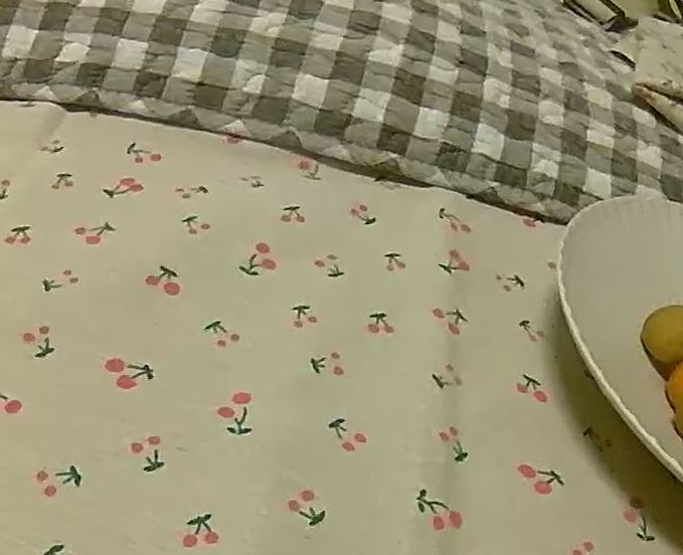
Depth check: is the surface at x=209, y=29 in front of the surface at x=413, y=314 from the camera's point of view? Reply YES or NO. -> NO.
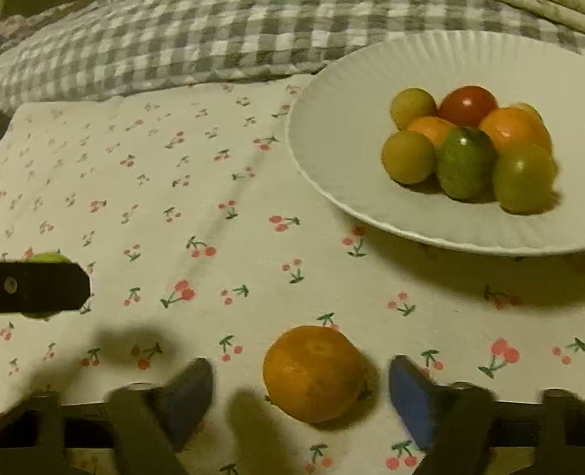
Depth check: is the surface at x=482, y=136 in front of the surface at x=479, y=82 from the camera's point of view? Reply YES or NO. -> YES.
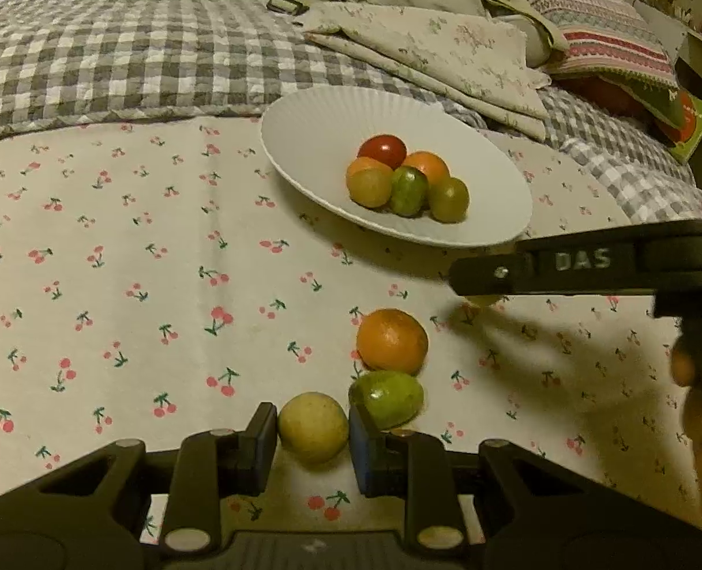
Depth check: is the surface at x=450, y=361 in front of the surface at x=553, y=145 from the camera's point of view? Reply YES or NO. -> YES.
